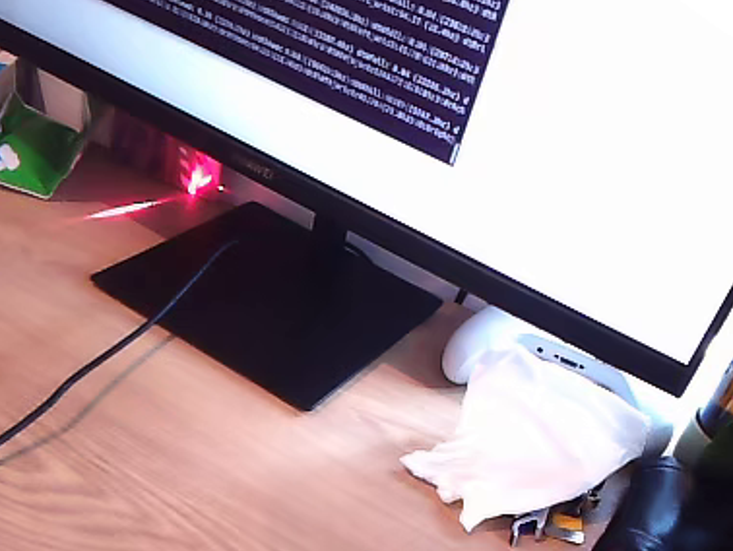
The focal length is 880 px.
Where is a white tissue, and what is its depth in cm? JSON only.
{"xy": [541, 435], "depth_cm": 50.7}
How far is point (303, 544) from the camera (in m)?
0.461
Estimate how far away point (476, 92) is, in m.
0.439
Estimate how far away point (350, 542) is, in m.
0.469
